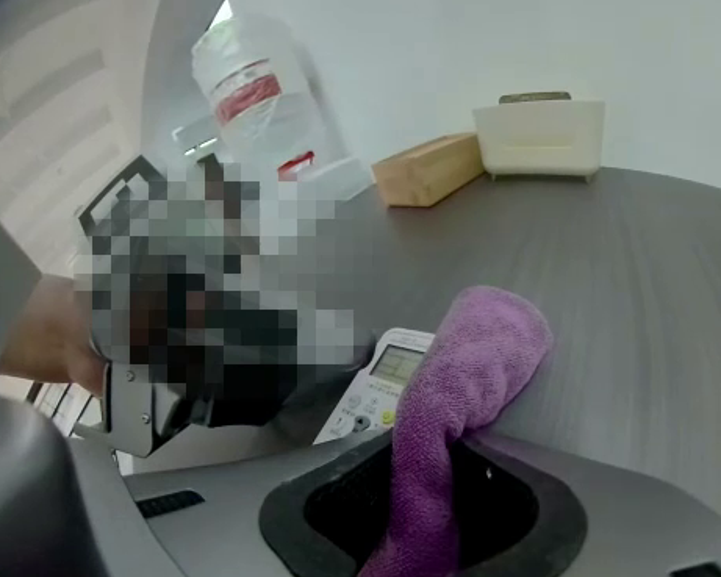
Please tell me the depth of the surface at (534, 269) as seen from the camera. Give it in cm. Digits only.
17.2

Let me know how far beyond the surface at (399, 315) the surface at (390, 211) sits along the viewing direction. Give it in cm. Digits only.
22.7

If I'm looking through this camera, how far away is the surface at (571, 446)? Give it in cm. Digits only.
7.0

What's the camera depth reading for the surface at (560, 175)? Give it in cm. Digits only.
30.5

